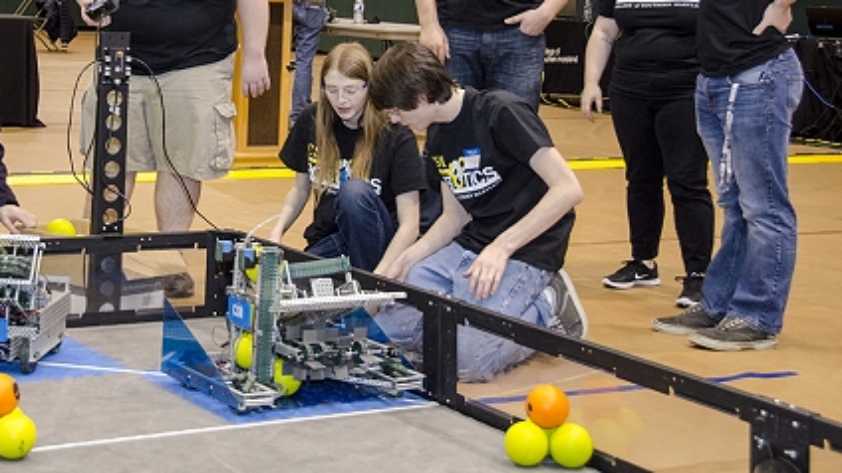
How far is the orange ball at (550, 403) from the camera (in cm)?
302.6
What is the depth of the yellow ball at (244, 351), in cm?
339.8
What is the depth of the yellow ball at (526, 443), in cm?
295.7
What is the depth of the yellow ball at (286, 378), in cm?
332.8
